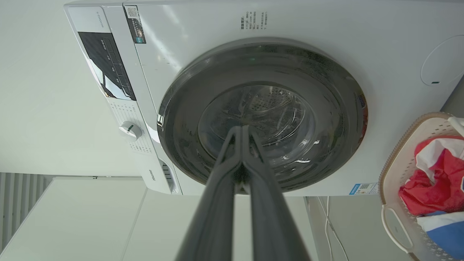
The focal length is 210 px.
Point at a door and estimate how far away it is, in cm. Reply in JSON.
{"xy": [266, 115], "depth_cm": 53.7}
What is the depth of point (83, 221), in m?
1.384
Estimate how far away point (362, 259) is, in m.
0.879
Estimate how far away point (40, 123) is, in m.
1.359
